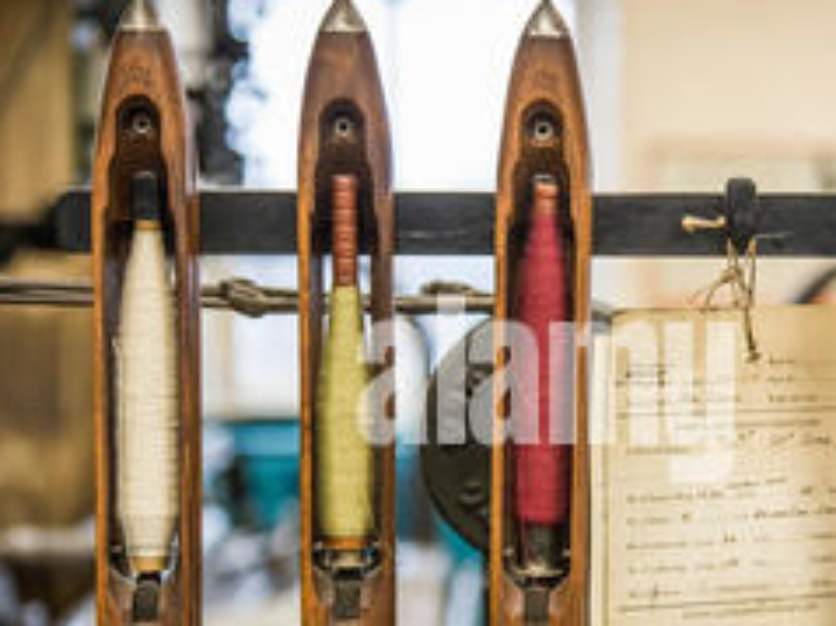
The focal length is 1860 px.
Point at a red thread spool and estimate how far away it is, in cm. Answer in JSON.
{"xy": [547, 368], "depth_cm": 84.7}
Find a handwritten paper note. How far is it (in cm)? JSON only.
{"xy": [732, 610], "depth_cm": 91.0}
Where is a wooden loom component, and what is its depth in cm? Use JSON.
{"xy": [148, 410], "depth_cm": 84.4}
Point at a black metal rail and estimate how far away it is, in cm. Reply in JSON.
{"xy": [613, 225], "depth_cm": 88.2}
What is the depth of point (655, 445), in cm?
89.5
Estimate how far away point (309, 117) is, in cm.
83.8
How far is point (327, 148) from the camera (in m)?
0.842
